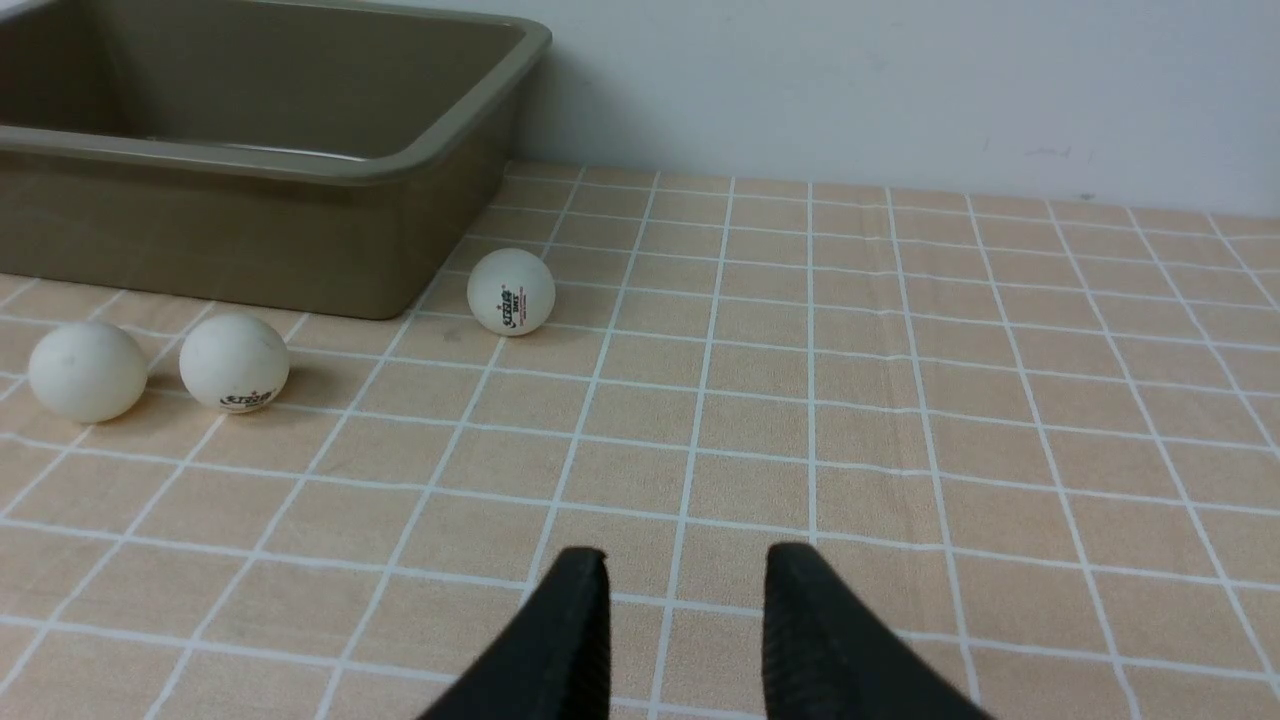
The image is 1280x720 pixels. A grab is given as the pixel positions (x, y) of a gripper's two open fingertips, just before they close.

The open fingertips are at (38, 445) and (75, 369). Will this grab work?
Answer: Yes

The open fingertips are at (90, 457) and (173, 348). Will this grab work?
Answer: No

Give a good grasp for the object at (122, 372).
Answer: [[60, 439], [156, 365]]

